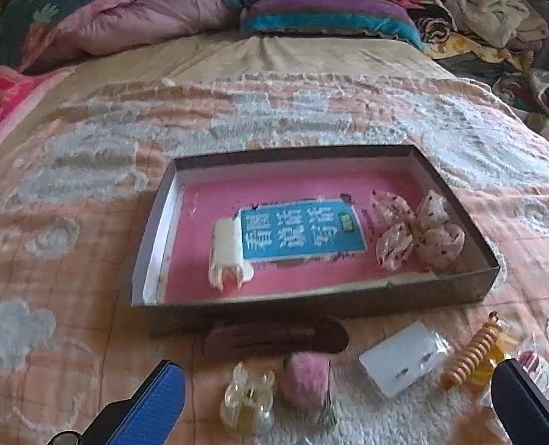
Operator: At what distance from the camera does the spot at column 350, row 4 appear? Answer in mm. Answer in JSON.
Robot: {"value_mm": 1119}
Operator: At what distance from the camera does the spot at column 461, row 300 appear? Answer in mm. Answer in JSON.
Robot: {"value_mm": 293}
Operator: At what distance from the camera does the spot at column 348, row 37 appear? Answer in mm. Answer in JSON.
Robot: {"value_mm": 1150}
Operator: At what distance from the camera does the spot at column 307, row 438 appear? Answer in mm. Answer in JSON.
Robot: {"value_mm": 223}
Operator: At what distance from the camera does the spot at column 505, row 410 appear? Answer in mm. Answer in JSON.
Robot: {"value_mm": 79}
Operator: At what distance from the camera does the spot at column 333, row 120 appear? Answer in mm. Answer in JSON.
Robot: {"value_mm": 597}
